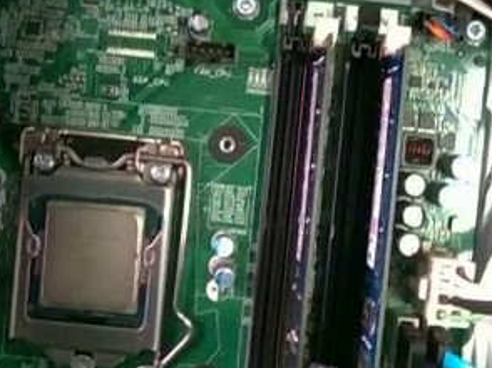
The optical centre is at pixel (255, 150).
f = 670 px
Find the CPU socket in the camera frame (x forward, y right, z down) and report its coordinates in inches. [7.9, -1.8, 0.6]
